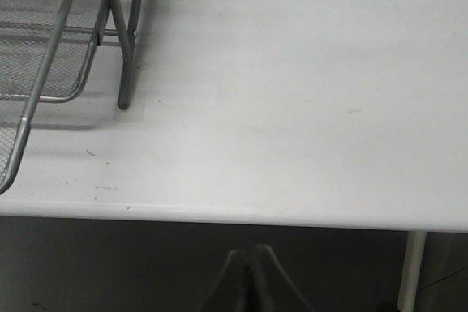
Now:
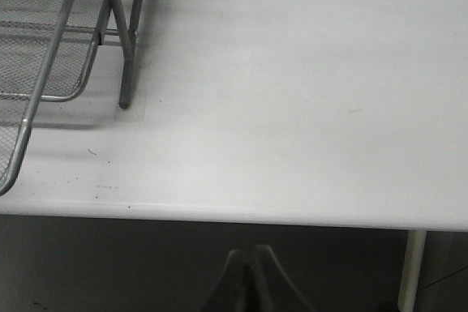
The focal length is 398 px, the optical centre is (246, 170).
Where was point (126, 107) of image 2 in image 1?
[125, 107]
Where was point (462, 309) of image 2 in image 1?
[462, 310]
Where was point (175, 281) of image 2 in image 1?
[175, 282]
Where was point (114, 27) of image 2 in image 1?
[113, 28]
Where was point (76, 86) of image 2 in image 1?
[75, 86]
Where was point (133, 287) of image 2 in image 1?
[132, 287]
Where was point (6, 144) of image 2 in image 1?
[5, 144]
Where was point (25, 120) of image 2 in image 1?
[24, 120]
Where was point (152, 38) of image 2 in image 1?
[151, 38]
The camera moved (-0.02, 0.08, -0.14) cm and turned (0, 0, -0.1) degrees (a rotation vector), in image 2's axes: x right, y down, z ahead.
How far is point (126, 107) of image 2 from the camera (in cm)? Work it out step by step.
Same point in image 1: (125, 107)
Lens distortion: small
With the camera's turn undone = (125, 107) rotated by (0, 0, 0.1) degrees = (125, 107)
Disparity in x = 125 - 126 = -1 px, too small to triangulate
Depth by eye: about 41.7 cm
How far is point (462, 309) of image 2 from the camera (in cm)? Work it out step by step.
Same point in image 1: (462, 310)
Lens distortion: small
With the camera's turn undone = (462, 310) rotated by (0, 0, 0.1) degrees = (462, 310)
Disparity in y = 310 - 309 = 1 px, too small to triangulate
Depth by eye: about 69.1 cm
